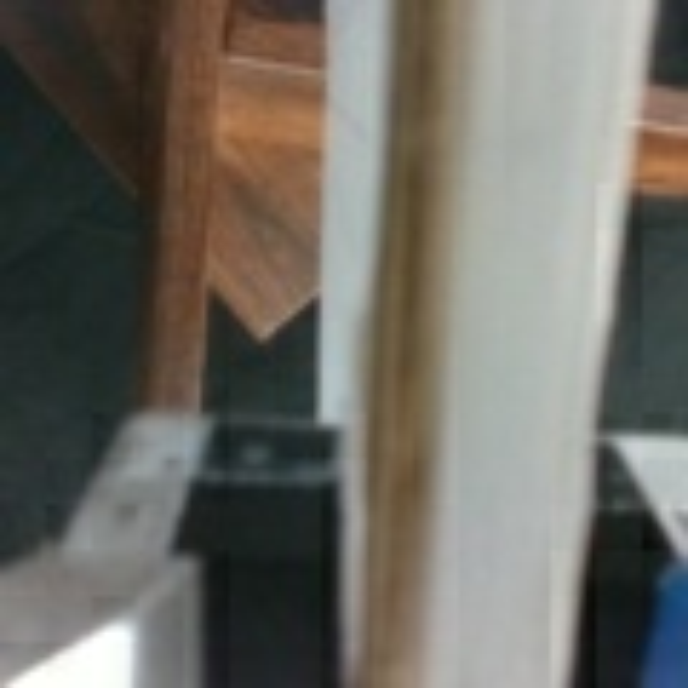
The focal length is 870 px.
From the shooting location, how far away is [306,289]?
1.284ft

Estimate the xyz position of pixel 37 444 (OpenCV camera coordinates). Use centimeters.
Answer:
(-26.6, 5.8, 69.8)

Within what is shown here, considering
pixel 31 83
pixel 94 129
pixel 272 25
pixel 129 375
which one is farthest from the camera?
pixel 129 375

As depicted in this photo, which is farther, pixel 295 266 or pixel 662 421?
pixel 662 421

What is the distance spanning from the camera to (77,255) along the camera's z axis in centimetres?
63.7

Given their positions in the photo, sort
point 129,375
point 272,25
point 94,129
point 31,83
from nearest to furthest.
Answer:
point 272,25, point 94,129, point 31,83, point 129,375

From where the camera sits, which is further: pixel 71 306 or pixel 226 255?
pixel 71 306

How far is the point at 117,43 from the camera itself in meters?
0.357

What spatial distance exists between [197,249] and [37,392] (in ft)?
1.657

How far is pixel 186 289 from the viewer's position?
0.225 metres

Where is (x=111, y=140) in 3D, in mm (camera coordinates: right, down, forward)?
(-109, -97, 368)

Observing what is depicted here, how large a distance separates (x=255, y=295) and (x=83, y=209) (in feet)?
0.972

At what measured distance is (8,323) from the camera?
655 millimetres

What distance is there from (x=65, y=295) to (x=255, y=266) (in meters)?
0.318

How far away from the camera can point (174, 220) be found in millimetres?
221

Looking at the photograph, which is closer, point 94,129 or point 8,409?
point 94,129

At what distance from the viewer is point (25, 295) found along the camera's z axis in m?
0.647

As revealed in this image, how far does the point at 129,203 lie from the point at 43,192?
5.9 centimetres

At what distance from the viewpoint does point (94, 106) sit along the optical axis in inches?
14.33

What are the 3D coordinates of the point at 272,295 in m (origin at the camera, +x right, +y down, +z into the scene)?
(-0.045, -0.034, 0.387)

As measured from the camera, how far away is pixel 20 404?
0.682m

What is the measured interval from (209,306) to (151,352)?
436mm

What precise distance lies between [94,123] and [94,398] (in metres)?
0.355
